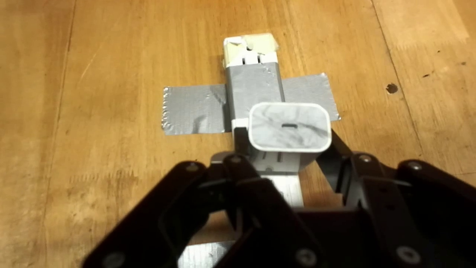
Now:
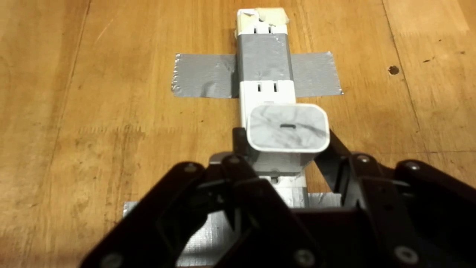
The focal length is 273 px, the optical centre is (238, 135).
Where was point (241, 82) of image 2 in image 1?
[232, 117]
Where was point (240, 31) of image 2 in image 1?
[228, 62]
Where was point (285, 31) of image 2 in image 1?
[275, 59]
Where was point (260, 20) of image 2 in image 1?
[248, 49]
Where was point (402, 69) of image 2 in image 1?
[400, 87]
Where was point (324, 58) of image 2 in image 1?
[318, 81]
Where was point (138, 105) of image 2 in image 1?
[129, 148]
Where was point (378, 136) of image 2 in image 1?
hidden
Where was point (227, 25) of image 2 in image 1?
[215, 52]
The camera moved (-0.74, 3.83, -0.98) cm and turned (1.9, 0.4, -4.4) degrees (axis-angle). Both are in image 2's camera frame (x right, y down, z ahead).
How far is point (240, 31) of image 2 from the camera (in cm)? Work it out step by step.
In image 1: (228, 62)
Lens distortion: small
Without the rotation = (228, 62) rotated by (-1.9, -0.4, 4.4) degrees = (231, 71)
Parallax in y = 71 − 31 = 40 px
Pixels from centre = 71 − 135 = -64 px
Depth = (focal length × move down − pixels from centre × move ahead) ÷ parallax = (273 × 3.83 − (-64) × (-0.98)) ÷ 40 = (1045.59 − 62.72) ÷ 40 = 982.87 ÷ 40 = 24.6 cm
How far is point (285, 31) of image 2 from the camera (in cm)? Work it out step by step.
In image 1: (275, 59)
Lens distortion: small
Without the rotation = (275, 59) rotated by (-1.9, -0.4, 4.4) degrees = (278, 72)
Parallax in y = 72 − 31 = 41 px
Pixels from centre = 72 − 135 = -63 px
Depth = (focal length × move down − pixels from centre × move ahead) ÷ parallax = (273 × 3.83 − (-63) × (-0.98)) ÷ 41 = (1045.59 − 61.74) ÷ 41 = 983.85 ÷ 41 = 24.0 cm
